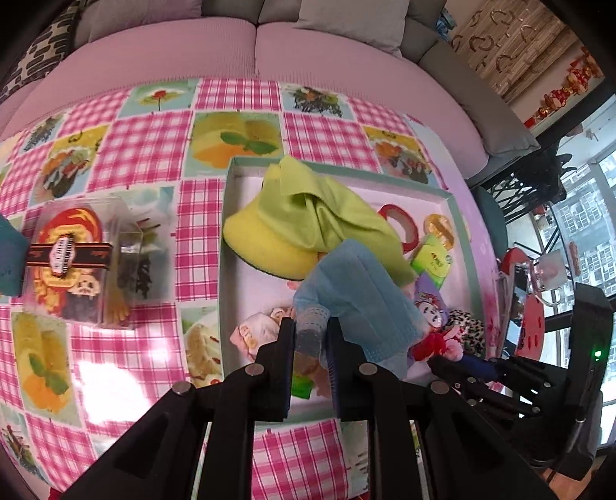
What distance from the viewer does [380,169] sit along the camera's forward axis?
0.961ft

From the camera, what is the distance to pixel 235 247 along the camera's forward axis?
0.571 ft

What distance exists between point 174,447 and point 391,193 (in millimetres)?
307

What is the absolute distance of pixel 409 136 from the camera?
351 mm

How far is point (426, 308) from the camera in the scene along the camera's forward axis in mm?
206

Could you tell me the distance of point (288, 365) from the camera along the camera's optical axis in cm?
8.5

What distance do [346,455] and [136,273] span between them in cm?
25.8

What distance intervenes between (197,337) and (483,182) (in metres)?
1.14

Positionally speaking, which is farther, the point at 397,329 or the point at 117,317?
the point at 117,317

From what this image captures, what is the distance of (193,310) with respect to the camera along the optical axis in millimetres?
179

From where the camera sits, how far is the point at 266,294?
19.9 centimetres

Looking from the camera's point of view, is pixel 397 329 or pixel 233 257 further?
pixel 233 257

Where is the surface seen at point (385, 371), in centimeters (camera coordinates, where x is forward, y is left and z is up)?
(7.6, -2.8, -3.8)

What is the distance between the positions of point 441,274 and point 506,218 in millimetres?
1594

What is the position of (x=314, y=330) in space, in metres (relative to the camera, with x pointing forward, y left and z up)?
(0.107, -0.004, -0.031)

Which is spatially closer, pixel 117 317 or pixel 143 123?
pixel 117 317

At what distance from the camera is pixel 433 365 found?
0.17m

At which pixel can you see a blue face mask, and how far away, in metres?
(358, 285), 0.126 metres
